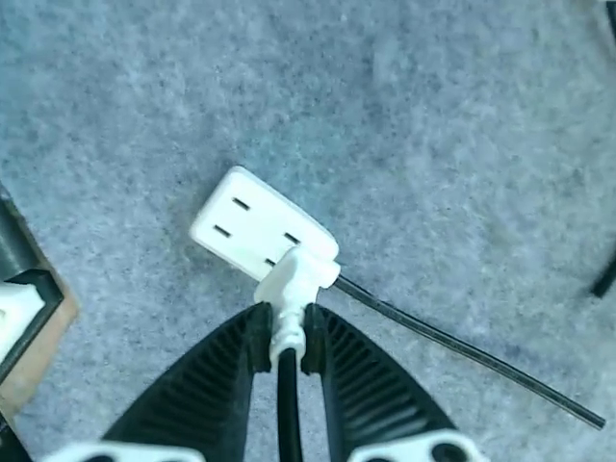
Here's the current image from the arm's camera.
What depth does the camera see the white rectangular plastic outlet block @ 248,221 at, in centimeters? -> 16.1 centimeters
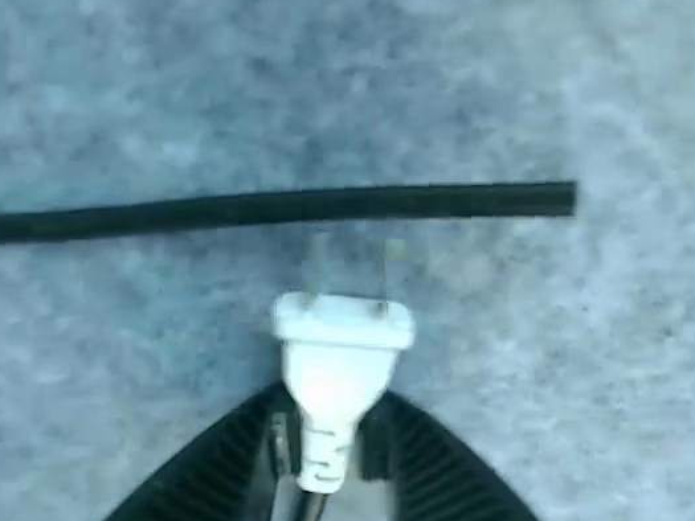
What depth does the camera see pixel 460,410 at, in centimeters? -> 13.4 centimeters
